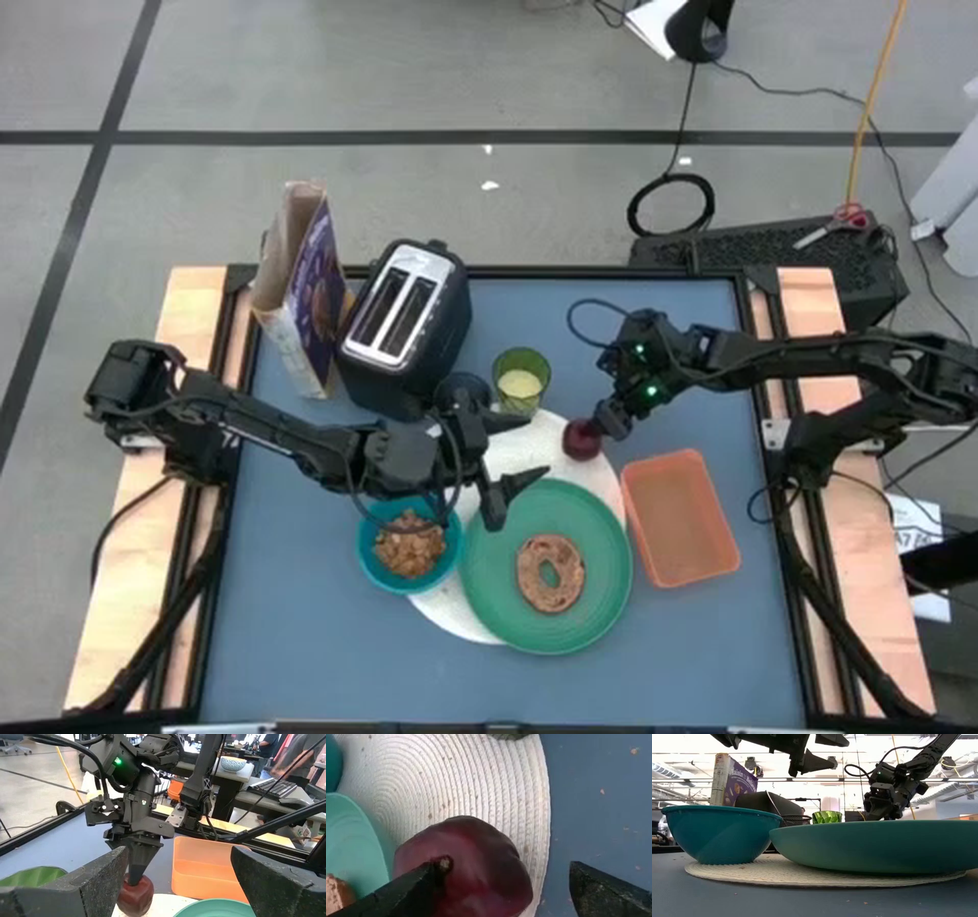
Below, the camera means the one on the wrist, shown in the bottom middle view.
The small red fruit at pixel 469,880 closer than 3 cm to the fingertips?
yes
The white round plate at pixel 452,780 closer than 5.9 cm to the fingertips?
no
